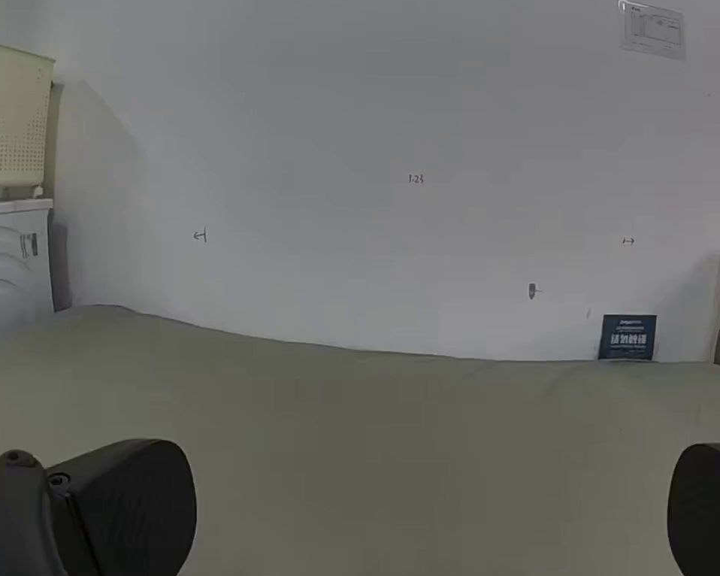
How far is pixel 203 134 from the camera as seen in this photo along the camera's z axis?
1.182 metres

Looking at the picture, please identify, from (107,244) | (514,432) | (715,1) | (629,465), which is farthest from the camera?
(107,244)

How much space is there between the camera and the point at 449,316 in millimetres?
1143

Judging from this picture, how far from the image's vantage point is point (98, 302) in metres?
1.380

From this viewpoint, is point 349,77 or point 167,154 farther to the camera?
point 167,154

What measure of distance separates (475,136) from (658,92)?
563mm

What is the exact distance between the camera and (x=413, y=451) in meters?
0.675

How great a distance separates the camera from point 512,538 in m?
0.465

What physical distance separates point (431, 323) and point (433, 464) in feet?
1.822

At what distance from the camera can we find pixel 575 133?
38.56 inches

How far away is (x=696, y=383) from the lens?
807mm

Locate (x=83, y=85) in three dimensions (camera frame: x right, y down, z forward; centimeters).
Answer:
(-103.7, -67.5, 124.3)

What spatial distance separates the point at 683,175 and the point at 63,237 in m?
2.070

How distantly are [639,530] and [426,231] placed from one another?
85.5 cm

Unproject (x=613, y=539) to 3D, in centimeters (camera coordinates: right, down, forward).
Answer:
(30.4, 33.8, 42.6)

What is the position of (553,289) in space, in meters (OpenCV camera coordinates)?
(0.520, 0.011, 1.074)

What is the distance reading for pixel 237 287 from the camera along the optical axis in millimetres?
1247

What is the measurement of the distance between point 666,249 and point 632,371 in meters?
0.369

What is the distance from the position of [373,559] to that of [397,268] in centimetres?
79.3

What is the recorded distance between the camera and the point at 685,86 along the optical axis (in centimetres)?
87.6

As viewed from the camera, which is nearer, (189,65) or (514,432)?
(514,432)

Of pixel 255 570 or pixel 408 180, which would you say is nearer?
pixel 255 570

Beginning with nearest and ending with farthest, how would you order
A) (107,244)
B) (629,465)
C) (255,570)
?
(255,570)
(629,465)
(107,244)
